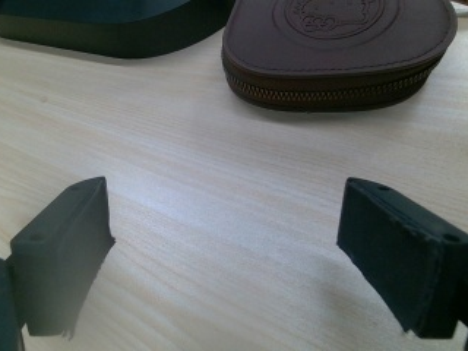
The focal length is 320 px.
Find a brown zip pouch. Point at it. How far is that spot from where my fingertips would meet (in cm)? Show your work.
Where the fingertips would meet: pixel (220, 193), depth ≈ 11.2 cm
Brown zip pouch: pixel (338, 50), depth ≈ 14.9 cm
Forward = object depth - fingertip depth = 14.9 - 11.2 = 3.7 cm
Right of the fingertips ≈ 5.9 cm
Down from the fingertips ≈ -6.5 cm
Straight-line distance = √(forward² + right² + down²) = √(3.7² + 5.9² + (-6.5)²) = 9.5 cm
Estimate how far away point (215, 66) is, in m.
0.20
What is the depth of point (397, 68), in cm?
13.8
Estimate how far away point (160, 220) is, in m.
0.16
